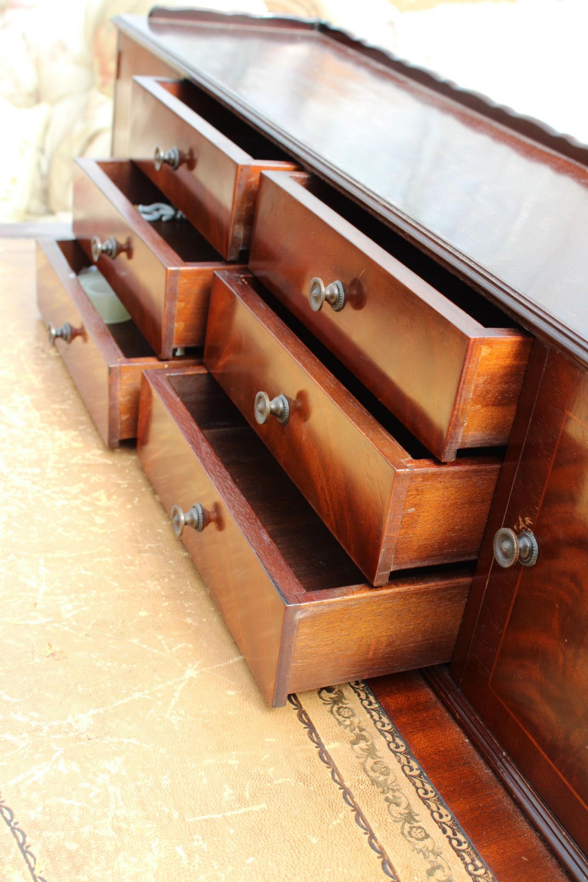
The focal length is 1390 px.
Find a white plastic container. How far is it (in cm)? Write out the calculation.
Pixel: (102, 296)
Edges: (83, 269), (120, 321)
Apparent span = √((120 − 83)² + (321 − 269)²) = 64 px
Actual span ≈ 4.8 cm
Distance = focal length × actual span / apparent span = 1390 × 4.8 / 64 = 104.2 cm
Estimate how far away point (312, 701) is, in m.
0.73
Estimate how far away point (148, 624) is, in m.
0.76
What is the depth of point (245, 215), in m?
0.82
